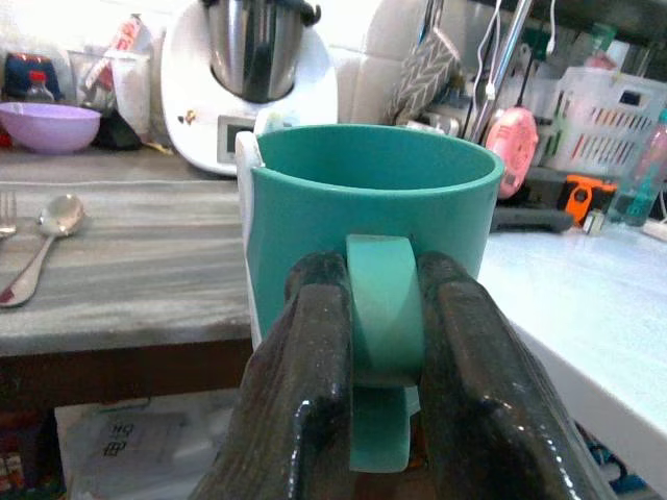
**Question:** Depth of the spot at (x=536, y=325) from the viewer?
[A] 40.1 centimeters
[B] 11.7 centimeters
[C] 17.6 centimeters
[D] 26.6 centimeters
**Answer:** [A] 40.1 centimeters

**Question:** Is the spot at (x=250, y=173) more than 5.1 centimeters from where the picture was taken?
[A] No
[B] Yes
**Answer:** [B] Yes

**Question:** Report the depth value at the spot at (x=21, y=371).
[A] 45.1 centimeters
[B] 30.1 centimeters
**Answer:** [B] 30.1 centimeters

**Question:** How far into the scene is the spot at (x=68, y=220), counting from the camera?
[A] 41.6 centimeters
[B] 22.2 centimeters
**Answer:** [A] 41.6 centimeters

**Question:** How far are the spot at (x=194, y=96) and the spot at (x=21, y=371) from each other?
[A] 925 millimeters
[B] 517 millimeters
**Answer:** [B] 517 millimeters

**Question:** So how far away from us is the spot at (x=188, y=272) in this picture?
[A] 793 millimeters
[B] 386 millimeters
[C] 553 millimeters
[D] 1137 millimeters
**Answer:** [B] 386 millimeters

